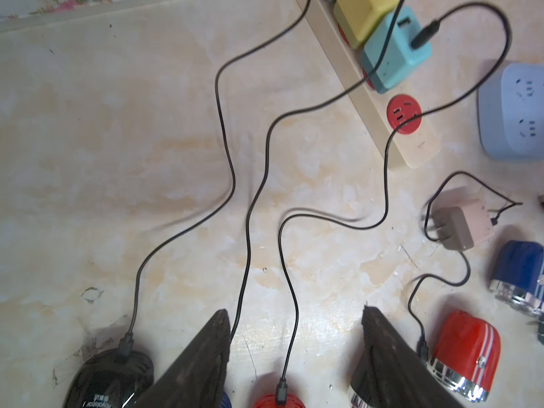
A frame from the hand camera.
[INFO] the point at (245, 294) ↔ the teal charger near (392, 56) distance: 22.4 cm
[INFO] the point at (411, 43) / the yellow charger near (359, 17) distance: 4.8 cm
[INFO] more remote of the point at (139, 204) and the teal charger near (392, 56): The point at (139, 204)
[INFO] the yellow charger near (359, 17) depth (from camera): 17.2 cm
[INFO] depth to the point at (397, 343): 7.0 cm
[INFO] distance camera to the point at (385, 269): 23.0 cm
